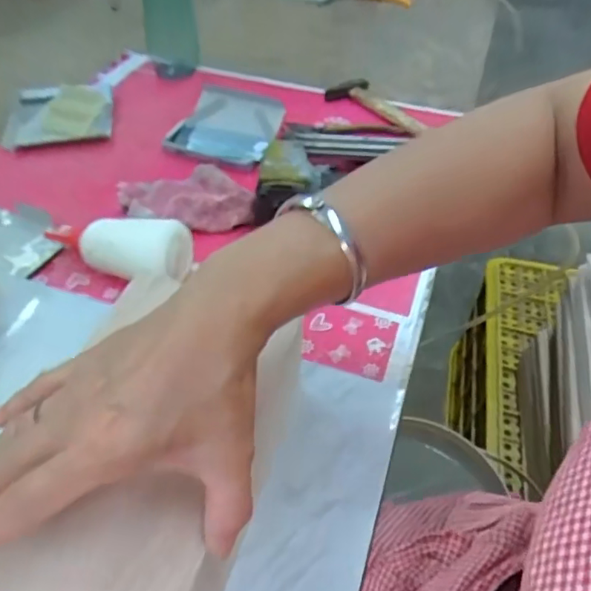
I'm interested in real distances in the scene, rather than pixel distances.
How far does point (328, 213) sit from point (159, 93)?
0.65 metres

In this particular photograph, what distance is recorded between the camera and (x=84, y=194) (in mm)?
682

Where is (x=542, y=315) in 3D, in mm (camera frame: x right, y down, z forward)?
(468, 39, 1040)

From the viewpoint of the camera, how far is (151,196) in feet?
2.03

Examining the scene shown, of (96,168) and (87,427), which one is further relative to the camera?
(96,168)

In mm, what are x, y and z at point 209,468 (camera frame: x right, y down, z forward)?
(-40, 81, 257)

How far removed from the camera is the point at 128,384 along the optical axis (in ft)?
0.80

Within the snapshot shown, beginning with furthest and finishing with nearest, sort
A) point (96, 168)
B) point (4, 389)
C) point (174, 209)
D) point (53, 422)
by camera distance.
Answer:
point (96, 168) → point (174, 209) → point (4, 389) → point (53, 422)

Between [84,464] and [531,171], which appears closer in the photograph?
[84,464]

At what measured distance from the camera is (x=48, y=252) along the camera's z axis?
1.873 feet

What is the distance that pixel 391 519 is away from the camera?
1.438 ft

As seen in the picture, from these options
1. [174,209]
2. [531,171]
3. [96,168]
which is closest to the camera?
[531,171]

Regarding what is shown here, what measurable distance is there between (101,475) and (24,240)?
0.42 m

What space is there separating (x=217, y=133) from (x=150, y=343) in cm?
51.7

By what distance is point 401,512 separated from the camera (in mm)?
447

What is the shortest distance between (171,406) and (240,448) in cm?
3.9

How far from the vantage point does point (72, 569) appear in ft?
0.86

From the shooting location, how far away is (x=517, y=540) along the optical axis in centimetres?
35.6

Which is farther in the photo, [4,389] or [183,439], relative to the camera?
[4,389]

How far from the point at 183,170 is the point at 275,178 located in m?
0.17

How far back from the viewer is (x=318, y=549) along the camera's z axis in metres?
0.36

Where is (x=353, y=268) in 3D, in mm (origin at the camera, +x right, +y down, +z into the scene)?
(30, -14, 282)

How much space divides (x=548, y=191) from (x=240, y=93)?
1.718ft
